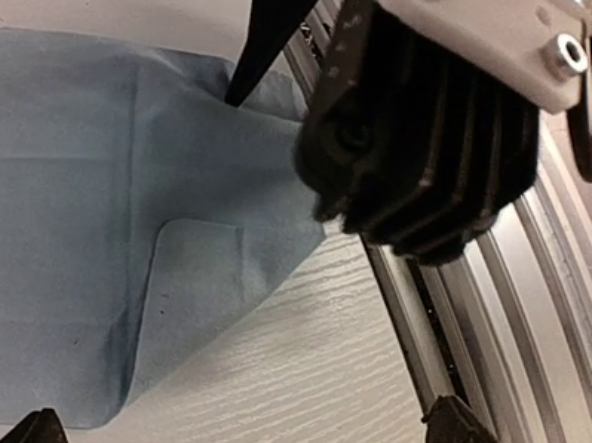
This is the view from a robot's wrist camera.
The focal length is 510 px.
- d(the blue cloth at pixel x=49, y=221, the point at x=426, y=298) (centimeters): 13.7
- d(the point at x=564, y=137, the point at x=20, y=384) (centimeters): 25.9
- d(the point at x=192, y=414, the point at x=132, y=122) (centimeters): 10.0
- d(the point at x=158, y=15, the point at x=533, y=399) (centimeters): 21.5
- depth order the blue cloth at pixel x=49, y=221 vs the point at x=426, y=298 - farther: point at x=426, y=298
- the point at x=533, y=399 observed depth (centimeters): 17.9
